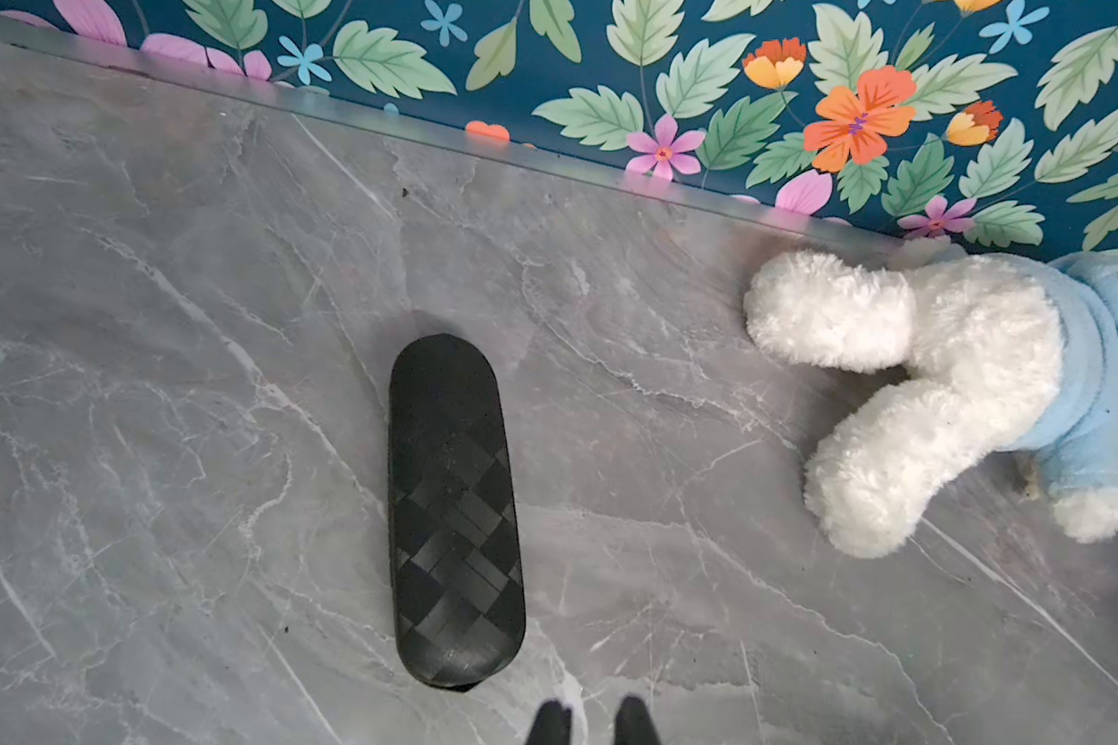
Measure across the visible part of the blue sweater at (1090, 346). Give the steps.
True size ≈ 13.6 cm
Opposite edges: (1086, 253), (1097, 488)
Apparent size = √((1097 - 1086)² + (488 - 253)²) = 235 px
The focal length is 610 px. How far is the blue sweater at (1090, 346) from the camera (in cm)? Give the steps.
Distance from the camera = focal length × true size / apparent size = 610 × 13.6 / 235 = 35.3 cm
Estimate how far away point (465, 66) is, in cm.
39.3
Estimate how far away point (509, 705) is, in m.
0.297
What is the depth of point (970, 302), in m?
0.356
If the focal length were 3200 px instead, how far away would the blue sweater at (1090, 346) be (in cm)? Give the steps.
Distance from the camera = focal length × true size / apparent size = 3200 × 13.6 / 235 = 185.2 cm
